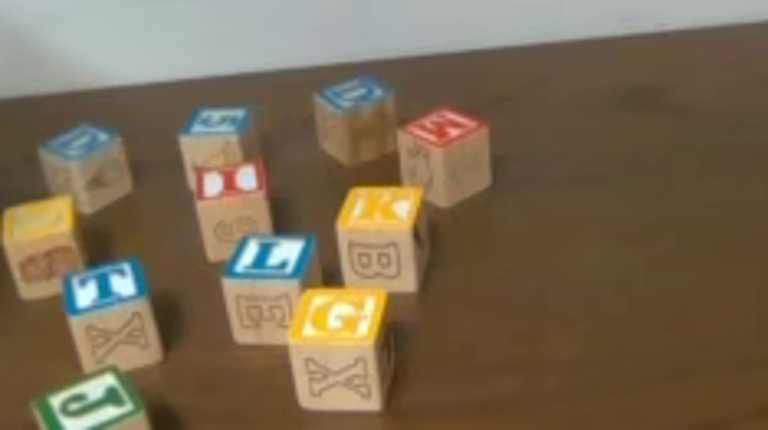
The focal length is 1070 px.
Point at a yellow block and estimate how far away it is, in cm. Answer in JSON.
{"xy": [342, 313], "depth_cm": 35.5}
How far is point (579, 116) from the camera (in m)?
0.514
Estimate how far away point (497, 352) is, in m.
0.375
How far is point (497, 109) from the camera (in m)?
0.534
